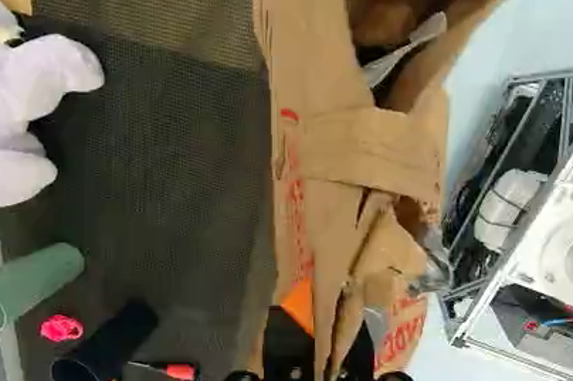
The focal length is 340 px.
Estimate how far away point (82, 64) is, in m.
0.452
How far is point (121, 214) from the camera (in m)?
0.583
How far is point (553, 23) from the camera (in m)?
0.866
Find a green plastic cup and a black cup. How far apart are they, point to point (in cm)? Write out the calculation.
Green plastic cup: pixel (21, 282), depth ~ 52.2 cm
Black cup: pixel (81, 373), depth ~ 54.6 cm
Gap in the image plane ~ 16.9 cm
Depth gap = 54.6 - 52.2 = 2.4 cm
Distance = sqrt(gap in the image plane**2 + depth gap**2) = sqrt(16.9**2 + 2.4**2) = 17.1 cm
